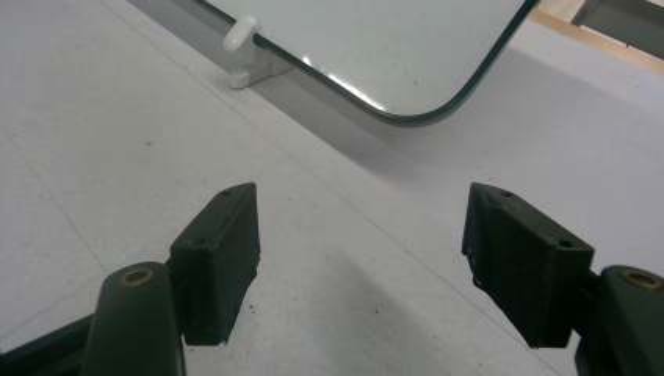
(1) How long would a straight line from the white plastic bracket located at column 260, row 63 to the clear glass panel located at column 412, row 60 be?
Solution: 91 mm
